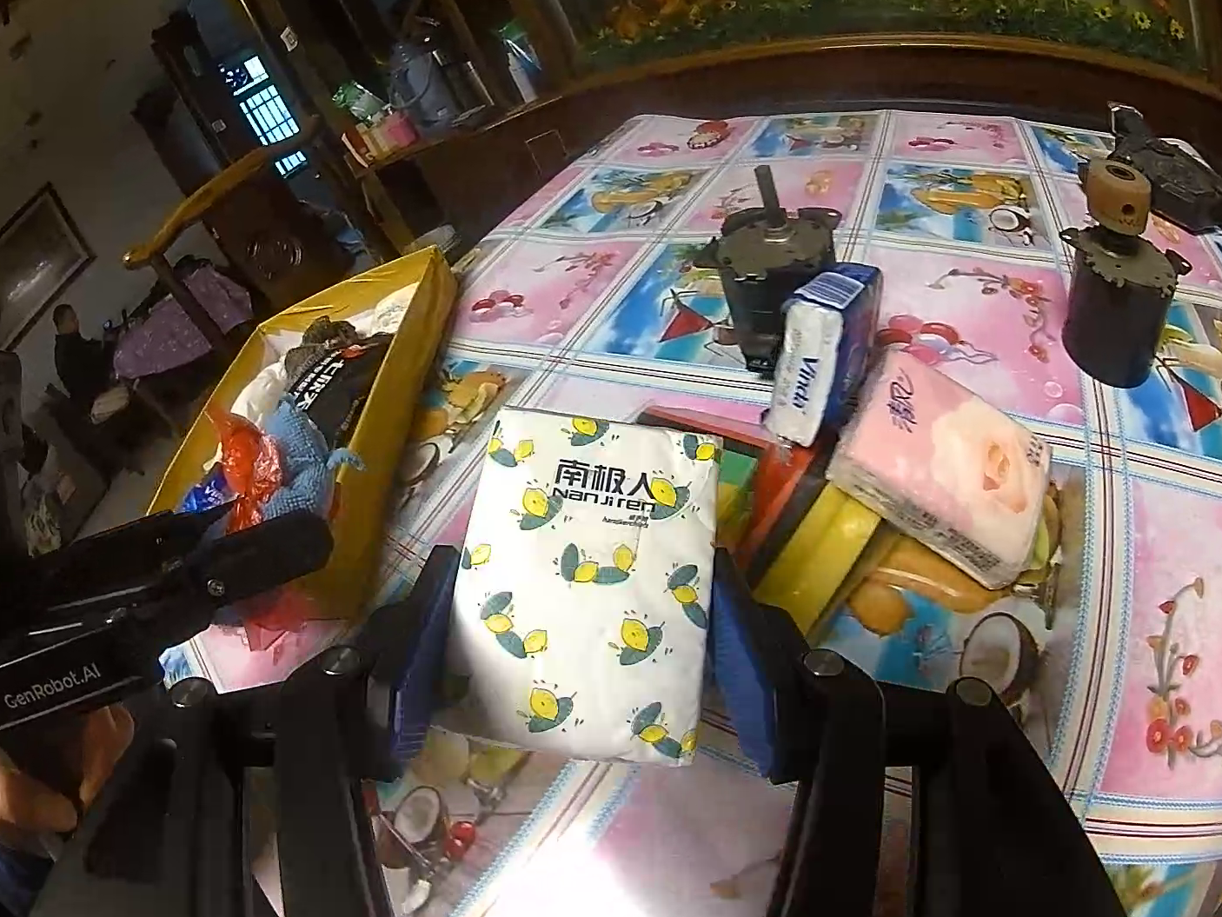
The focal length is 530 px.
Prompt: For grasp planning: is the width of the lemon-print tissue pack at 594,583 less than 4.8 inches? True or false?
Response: true

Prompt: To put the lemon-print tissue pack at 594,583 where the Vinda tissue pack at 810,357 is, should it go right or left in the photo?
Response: right

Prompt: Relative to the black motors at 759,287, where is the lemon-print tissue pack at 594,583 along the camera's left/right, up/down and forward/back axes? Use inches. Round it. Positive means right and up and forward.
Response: [-3, -4, -5]

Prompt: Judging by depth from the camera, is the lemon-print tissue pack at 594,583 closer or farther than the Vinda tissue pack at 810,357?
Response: closer

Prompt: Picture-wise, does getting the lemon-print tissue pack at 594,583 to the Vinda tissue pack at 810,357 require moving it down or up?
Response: up

